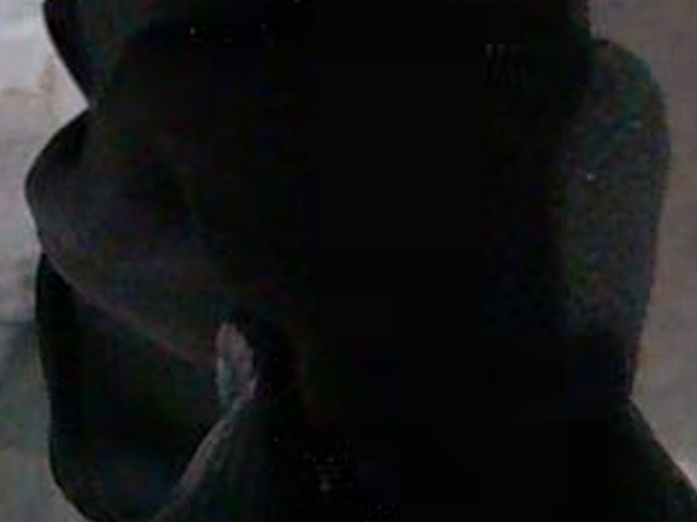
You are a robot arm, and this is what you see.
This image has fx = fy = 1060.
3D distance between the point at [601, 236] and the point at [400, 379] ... 17 mm
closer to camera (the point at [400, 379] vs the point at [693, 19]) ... The point at [400, 379]
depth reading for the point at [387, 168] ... 70 mm
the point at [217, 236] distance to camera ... 77 mm
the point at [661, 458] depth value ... 71 mm
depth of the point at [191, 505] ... 68 mm
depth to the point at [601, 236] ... 72 mm
